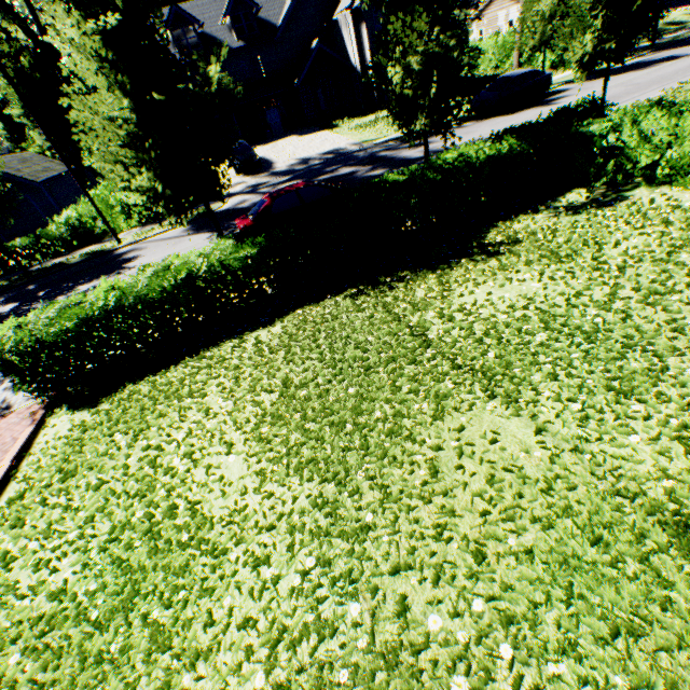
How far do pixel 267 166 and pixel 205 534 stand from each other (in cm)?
2603

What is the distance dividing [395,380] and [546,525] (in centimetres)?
252

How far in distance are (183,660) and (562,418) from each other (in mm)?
3886

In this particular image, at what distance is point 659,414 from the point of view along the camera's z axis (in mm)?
3184

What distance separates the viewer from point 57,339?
7.17 meters

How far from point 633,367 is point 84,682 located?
5.89 m

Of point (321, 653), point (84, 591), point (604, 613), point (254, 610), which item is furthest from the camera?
point (84, 591)

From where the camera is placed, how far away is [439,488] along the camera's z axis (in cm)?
322

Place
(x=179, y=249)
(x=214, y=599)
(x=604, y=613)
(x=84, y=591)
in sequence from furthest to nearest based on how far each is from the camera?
(x=179, y=249) > (x=84, y=591) > (x=214, y=599) > (x=604, y=613)

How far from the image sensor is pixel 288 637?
260 cm

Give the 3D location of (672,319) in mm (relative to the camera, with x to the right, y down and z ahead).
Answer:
(3968, -307, 4184)

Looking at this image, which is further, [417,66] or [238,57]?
[238,57]

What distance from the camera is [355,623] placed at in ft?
8.14

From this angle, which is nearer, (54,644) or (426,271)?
(54,644)

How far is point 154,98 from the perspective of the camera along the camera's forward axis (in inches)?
301

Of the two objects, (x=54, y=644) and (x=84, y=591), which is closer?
(x=54, y=644)

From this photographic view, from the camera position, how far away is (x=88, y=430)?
6.39 metres

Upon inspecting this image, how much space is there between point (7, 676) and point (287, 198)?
1113 centimetres

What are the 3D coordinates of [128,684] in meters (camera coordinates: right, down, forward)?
(-1.71, 2.69, 2.74)

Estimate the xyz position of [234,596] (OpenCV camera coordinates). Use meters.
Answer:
(-0.97, 2.20, 3.02)

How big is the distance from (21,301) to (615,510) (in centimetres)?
2046

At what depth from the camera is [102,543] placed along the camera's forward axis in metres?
4.00

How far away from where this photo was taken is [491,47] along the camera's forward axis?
31812 millimetres
